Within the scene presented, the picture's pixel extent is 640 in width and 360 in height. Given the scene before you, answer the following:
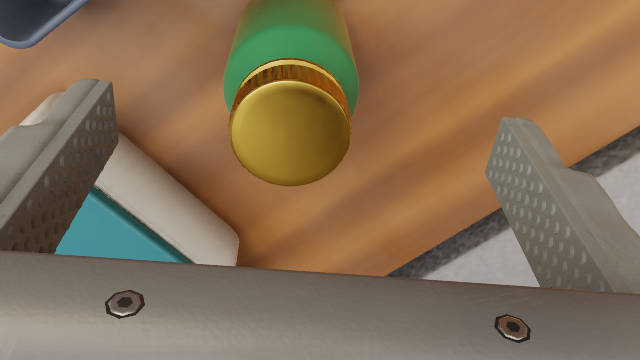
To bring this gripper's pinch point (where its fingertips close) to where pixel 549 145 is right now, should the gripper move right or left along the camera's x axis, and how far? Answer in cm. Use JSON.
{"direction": "right", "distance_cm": 6.5}

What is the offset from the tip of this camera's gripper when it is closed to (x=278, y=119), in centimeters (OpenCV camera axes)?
(-0.9, -0.3, 0.1)

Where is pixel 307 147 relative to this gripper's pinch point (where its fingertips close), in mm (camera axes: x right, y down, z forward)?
(-1, 5, 6)

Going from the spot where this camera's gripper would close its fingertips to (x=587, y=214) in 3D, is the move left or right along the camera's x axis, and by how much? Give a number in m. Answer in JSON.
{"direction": "right", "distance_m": 0.062}

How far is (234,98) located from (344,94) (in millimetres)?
35

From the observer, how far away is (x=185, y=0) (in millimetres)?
233

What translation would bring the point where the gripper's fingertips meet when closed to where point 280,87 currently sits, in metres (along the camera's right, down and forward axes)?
(-0.008, -0.011, -0.005)

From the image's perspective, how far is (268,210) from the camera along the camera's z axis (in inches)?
11.63

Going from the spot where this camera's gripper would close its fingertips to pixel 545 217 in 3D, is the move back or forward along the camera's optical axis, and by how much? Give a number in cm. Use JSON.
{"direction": "back", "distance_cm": 3.4}

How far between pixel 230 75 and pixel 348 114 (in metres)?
0.046

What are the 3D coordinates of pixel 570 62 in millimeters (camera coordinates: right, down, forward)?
(115, -54, 255)

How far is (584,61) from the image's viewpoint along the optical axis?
0.255m

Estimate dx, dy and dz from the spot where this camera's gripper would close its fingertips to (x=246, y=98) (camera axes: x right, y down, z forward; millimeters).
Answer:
(-18, -8, -3)

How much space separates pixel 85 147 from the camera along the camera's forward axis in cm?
13.7

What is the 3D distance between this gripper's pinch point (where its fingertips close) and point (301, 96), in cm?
1.0

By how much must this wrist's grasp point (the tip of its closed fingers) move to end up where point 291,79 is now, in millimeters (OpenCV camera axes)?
(-5, -14, -6)

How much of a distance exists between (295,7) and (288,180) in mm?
65

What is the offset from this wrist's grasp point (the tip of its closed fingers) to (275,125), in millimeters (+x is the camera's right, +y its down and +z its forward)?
(-10, -1, 2)

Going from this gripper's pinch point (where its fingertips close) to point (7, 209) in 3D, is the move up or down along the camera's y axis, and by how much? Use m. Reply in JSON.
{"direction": "down", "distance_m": 0.021}

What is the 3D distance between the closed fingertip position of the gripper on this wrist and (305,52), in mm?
29
